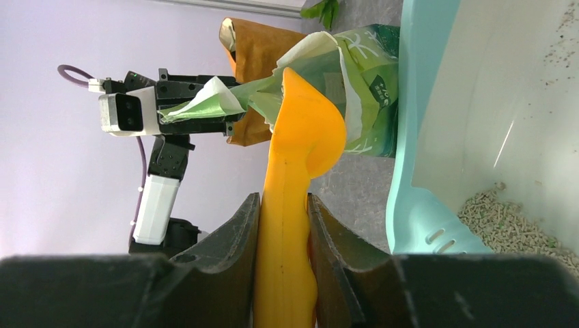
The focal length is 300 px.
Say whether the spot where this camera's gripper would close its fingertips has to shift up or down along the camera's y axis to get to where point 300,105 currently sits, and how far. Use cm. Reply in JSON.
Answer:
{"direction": "up", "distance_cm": 5.2}

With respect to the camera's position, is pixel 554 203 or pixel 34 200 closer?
pixel 554 203

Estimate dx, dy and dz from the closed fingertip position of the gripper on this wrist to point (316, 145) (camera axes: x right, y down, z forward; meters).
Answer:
(0.018, -0.028, 0.021)

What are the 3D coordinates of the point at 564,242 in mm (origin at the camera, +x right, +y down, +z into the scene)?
(231, 65, 244)

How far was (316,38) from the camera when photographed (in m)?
0.24

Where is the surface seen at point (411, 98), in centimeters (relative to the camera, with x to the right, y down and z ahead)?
(10.0, -5.4, 23.9)

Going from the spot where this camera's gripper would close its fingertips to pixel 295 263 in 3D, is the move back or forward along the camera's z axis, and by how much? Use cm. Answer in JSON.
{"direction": "back", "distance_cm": 4.4}

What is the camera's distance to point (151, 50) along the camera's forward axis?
3.056 feet

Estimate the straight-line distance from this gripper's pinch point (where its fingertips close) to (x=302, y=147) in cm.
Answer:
3.2

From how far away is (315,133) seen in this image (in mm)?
171

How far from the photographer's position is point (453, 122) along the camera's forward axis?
29.0 centimetres

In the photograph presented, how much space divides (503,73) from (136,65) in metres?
0.97

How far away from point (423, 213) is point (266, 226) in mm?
206

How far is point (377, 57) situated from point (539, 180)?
18.7cm

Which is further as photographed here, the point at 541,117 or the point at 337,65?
the point at 541,117

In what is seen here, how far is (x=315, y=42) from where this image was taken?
240 millimetres

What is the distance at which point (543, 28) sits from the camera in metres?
0.26

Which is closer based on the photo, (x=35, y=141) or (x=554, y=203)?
(x=554, y=203)

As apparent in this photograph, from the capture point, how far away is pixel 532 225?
268 millimetres

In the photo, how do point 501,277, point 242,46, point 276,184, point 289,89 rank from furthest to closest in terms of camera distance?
point 242,46 > point 289,89 > point 276,184 > point 501,277

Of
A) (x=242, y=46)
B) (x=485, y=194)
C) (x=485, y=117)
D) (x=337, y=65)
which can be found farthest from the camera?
(x=242, y=46)

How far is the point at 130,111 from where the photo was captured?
1.099 feet

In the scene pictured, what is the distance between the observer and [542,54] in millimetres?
260

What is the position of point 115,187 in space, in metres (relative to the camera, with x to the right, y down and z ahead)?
(-0.552, 0.073, 0.935)

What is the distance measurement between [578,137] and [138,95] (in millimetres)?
430

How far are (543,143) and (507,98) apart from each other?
2.06 inches

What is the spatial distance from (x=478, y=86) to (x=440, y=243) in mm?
154
